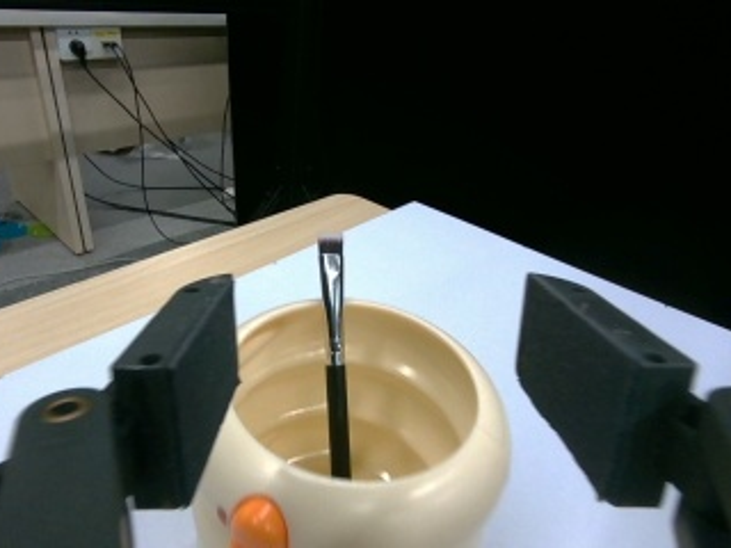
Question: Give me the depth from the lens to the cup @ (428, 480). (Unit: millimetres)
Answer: 128 millimetres

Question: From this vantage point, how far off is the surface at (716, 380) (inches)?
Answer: 13.4 inches

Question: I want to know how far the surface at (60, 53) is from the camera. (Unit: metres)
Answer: 1.307 metres

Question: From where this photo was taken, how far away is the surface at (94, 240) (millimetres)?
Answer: 1694 millimetres

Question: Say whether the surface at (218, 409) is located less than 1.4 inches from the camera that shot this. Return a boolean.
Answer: false

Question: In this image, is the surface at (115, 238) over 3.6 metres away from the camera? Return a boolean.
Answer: false

